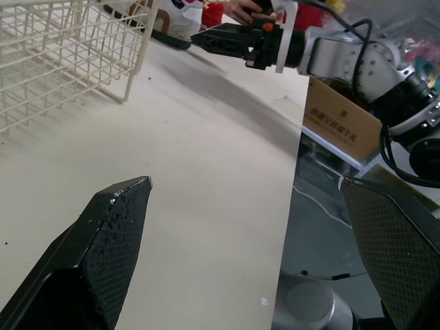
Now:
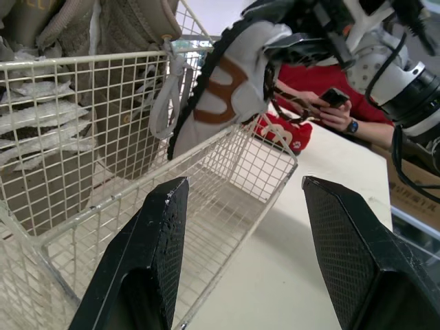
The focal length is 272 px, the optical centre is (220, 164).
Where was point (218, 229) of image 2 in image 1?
[48, 89]
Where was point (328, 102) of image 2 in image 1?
[258, 4]
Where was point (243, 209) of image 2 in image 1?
[102, 74]
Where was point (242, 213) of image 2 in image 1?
[98, 78]
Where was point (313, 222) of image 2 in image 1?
on the gripper
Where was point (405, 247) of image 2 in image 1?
on the gripper
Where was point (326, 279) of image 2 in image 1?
on the gripper
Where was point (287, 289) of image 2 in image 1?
[139, 165]
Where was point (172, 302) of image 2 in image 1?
on the gripper
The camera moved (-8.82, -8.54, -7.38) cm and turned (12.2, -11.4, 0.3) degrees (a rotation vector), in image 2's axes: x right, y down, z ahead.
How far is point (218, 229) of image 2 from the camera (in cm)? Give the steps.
Match in image 1: (48, 89)
Lens distortion: small
With the camera's turn undone = (48, 89) rotated by (-12.2, 11.4, -0.3) degrees = (120, 154)
Disparity in x = 120 - 218 = -98 px
Pixels from centre = 120 - 220 = -100 px
Depth = (focal length * move right - pixels from centre * move ahead) / disparity = (272 * (-8.82) - (-100) * (-7.38)) / (-98) = (-2399.04 - 738) / (-98) = -3137.04 / (-98) = 32.0 cm
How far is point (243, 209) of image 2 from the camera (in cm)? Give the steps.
Match in image 1: (102, 74)
Lens distortion: small
With the camera's turn undone = (102, 74) rotated by (-12.2, 11.4, -0.3) degrees = (165, 139)
Disparity in x = 165 - 243 = -78 px
Pixels from centre = 165 - 220 = -55 px
Depth = (focal length * move right - pixels from centre * move ahead) / disparity = (272 * (-8.82) - (-55) * (-7.38)) / (-78) = (-2399.04 - 405.9) / (-78) = -2804.94 / (-78) = 36.0 cm
